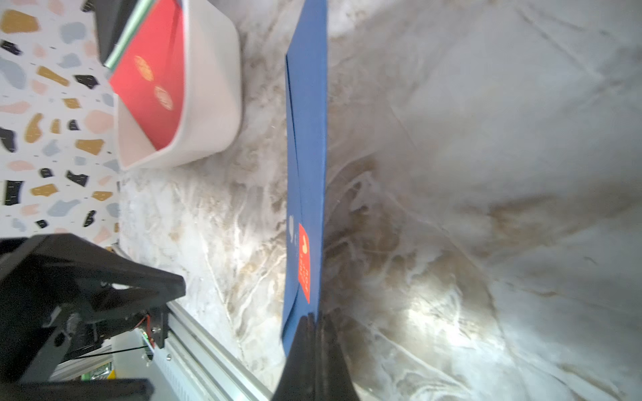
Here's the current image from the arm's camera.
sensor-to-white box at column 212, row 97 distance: 21 centimetres
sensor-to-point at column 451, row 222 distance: 13 centimetres
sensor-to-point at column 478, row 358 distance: 12 centimetres
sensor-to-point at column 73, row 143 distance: 56 centimetres
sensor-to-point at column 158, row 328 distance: 39 centimetres
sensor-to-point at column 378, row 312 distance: 16 centimetres
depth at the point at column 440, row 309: 13 centimetres
